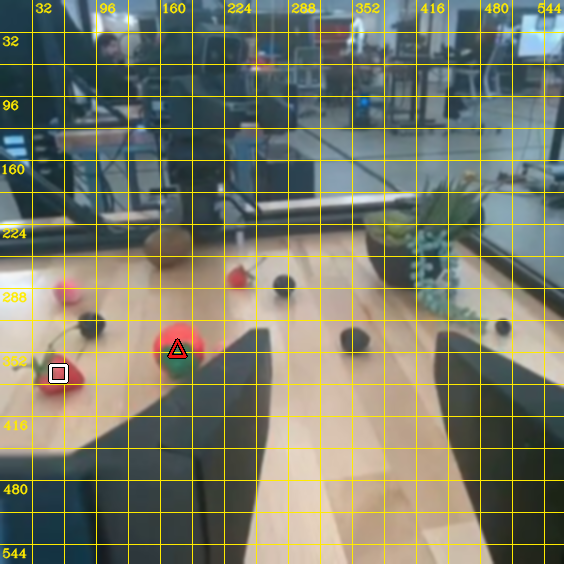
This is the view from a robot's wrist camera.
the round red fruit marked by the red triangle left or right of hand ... Left.
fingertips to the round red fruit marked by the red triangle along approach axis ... 0.273 meters.
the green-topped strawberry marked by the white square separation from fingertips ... 0.365 meters.
